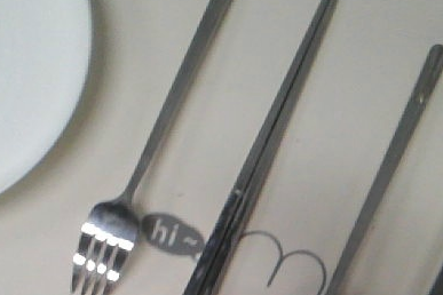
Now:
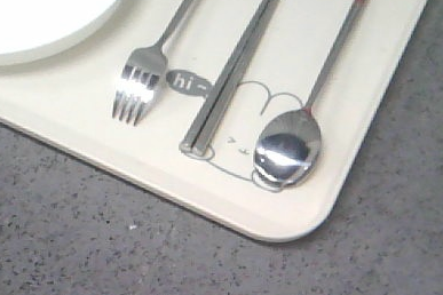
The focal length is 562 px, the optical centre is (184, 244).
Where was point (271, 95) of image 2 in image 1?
[284, 254]
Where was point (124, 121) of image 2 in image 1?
out of view
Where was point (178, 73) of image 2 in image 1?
[157, 219]
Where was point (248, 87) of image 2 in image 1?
[253, 241]
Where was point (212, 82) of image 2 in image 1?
[203, 237]
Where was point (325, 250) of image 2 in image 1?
out of view
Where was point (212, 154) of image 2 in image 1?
out of view
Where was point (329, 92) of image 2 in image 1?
[362, 249]
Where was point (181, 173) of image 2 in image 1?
out of view
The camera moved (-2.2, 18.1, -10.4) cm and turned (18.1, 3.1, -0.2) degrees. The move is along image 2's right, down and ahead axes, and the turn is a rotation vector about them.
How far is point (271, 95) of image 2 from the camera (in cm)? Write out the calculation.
Same point in image 1: (284, 254)
Lens distortion: small
Without the rotation = (284, 254) rotated by (-18.1, -3.1, 0.2) degrees = (257, 438)
Disparity in y = 438 - 95 = 343 px
Pixels from centre = 438 - 244 = 194 px
Depth = (focal length * move down - pixels from centre * move ahead) / disparity = (562 * 18.1 - 194 * (-10.4)) / 343 = (10172.2 - (-2017.6)) / 343 = 12189.8 / 343 = 35.5 cm
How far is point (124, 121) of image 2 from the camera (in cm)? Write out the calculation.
Same point in image 1: out of view, so can't triangulate
Estimated depth ~ 34.4 cm
